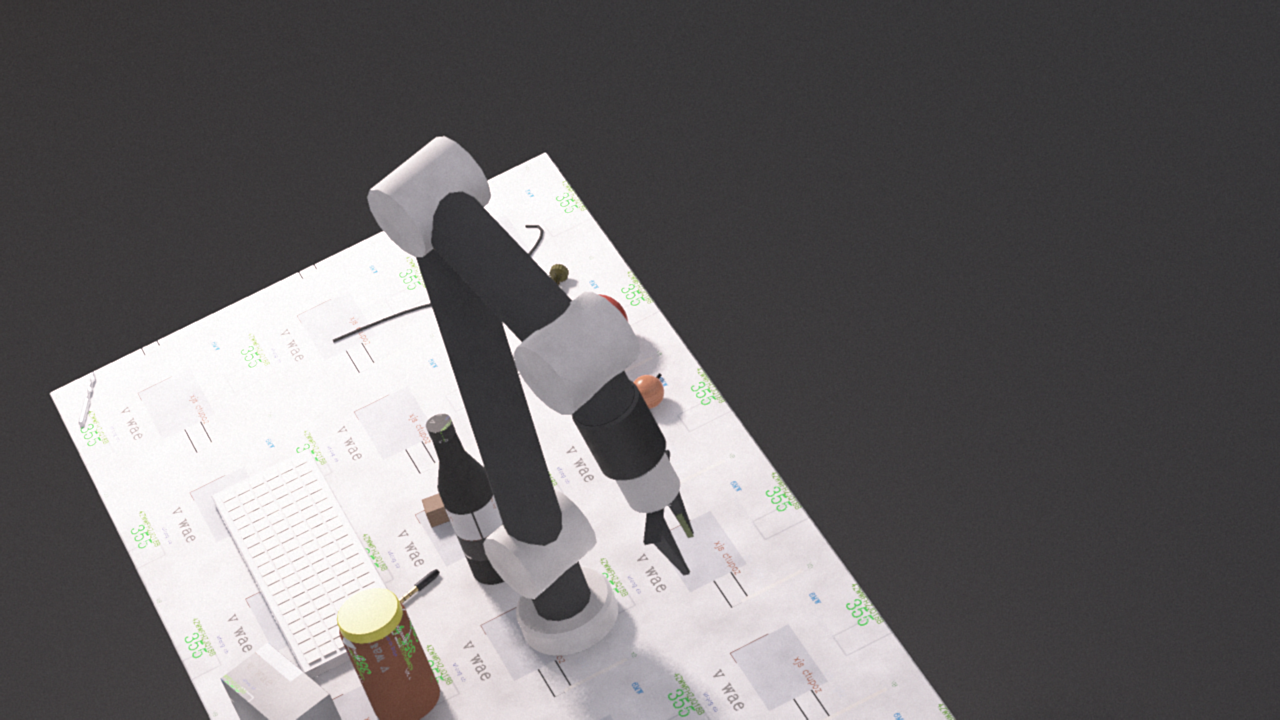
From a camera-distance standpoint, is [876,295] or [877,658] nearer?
[877,658]

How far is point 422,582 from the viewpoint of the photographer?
15.341 ft

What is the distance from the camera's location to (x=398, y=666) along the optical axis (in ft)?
14.65

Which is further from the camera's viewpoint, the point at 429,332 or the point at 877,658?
the point at 429,332

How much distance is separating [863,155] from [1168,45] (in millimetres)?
515

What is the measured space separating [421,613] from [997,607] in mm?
1267

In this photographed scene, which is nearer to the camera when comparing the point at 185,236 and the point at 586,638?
the point at 586,638

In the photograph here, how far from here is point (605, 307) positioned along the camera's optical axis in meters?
3.99

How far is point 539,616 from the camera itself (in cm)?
454.6

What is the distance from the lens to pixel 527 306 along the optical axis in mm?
4006

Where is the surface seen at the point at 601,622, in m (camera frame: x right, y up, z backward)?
(-0.043, -0.291, -4.528)

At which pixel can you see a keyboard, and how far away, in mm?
(299, 555), 4754 mm

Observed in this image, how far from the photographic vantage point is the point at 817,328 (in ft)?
20.36

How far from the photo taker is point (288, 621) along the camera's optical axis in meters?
4.68

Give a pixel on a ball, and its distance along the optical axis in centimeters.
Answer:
(650,390), 477.9 centimeters

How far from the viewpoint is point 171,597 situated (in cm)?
478.6

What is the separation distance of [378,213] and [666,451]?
384 millimetres

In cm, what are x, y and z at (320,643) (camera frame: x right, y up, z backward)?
(-36.3, -32.2, -463.5)

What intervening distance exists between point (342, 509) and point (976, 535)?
1.29m
